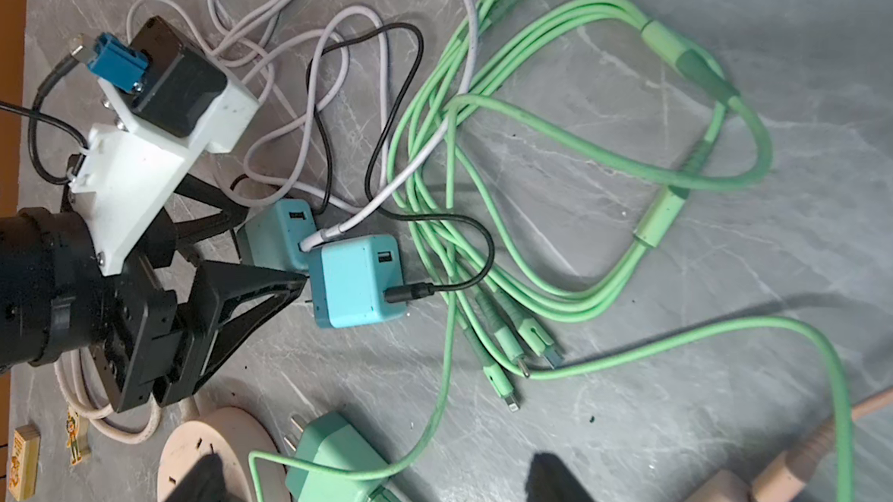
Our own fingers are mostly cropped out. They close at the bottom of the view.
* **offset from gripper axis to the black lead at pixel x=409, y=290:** right: 1.8 centimetres / down: 6.2 centimetres
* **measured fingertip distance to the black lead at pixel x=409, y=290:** 14.7 centimetres
